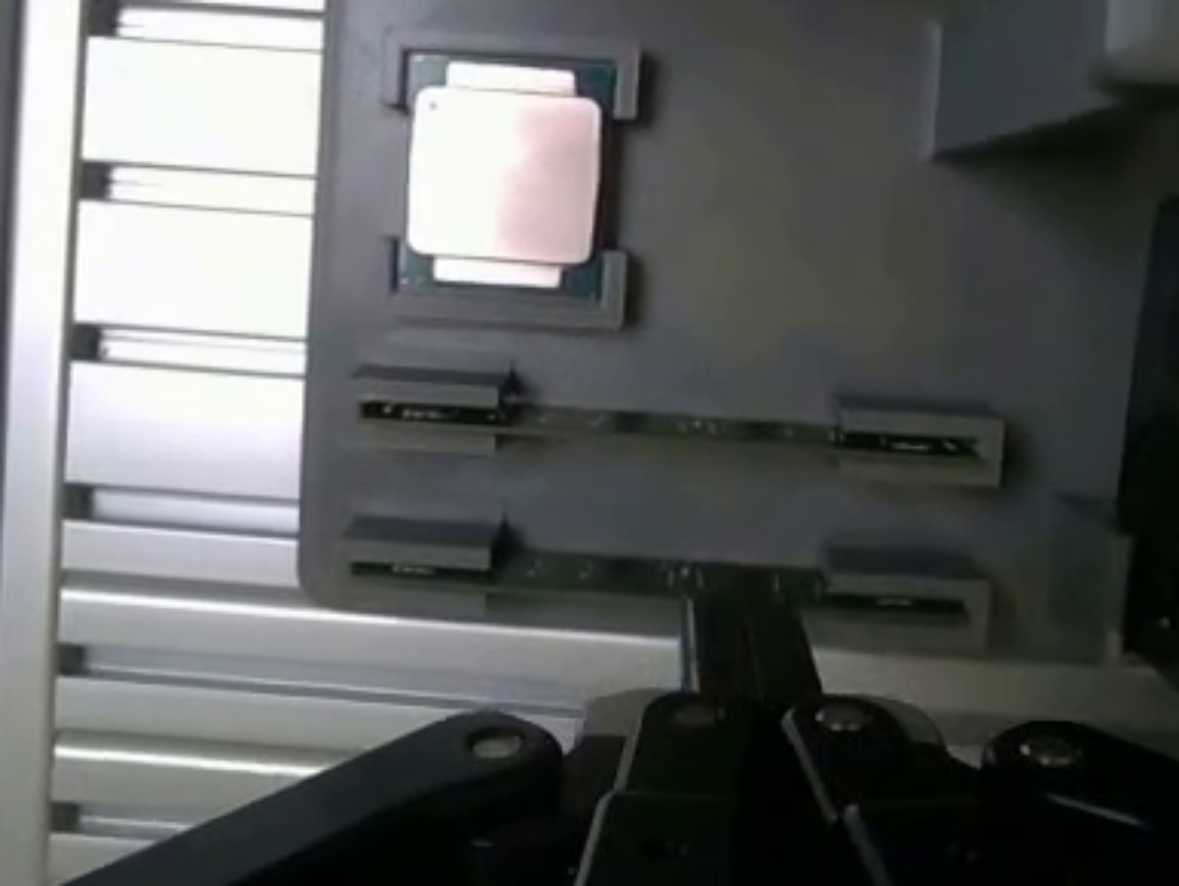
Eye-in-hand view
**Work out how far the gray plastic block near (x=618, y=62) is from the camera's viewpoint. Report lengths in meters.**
0.269m, roughly.

